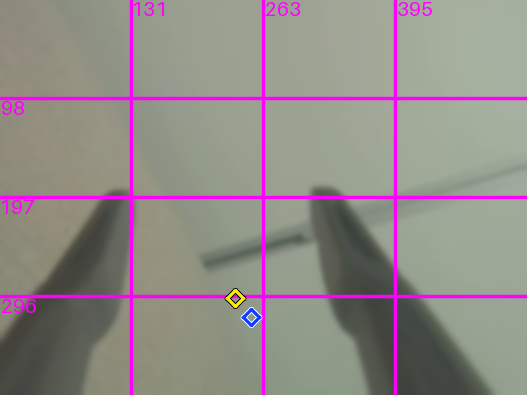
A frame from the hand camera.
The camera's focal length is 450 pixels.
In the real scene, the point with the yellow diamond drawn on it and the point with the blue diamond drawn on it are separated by three inches, point to point.
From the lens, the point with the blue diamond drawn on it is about forty-six inches away.
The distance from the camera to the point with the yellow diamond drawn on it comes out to forty-four inches.
